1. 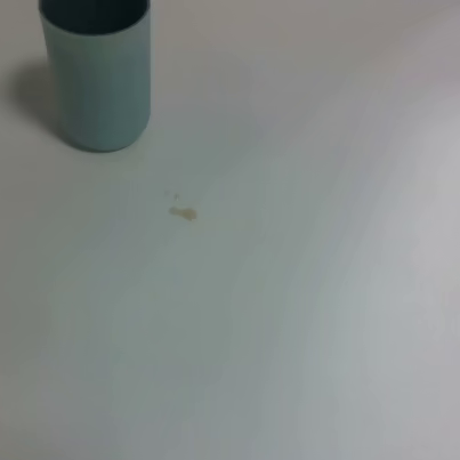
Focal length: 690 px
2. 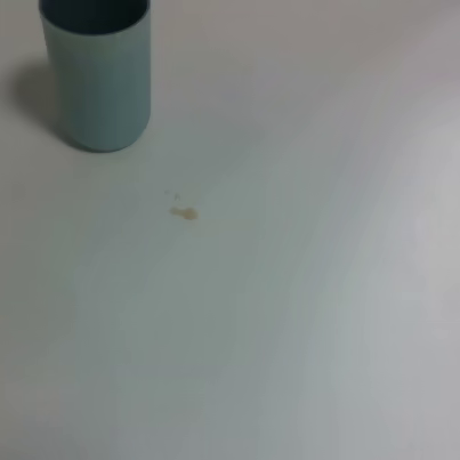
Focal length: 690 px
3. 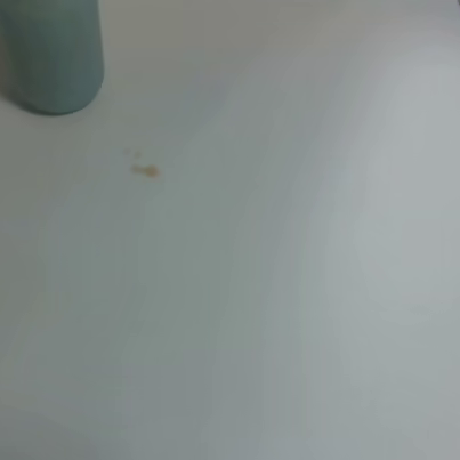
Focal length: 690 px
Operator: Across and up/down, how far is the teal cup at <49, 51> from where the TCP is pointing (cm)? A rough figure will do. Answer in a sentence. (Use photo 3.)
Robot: To center the teal cup at <49, 51> on the tool axis, the gripper moves 8 cm to the left and 3 cm up.
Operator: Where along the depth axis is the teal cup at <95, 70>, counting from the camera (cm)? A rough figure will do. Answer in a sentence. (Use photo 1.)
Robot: The estimated depth of the teal cup at <95, 70> from the camera is 43 cm.
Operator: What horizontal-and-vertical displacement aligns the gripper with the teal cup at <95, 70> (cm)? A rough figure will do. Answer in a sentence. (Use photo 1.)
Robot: Lining up the fingers on the teal cup at <95, 70> means moving them 5 cm to the left and 2 cm up.
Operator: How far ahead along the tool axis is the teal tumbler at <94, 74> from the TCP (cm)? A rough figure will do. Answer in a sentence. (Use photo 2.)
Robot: In the gripper's forward direction, the gap from the tips to the teal tumbler at <94, 74> measures 35 cm.
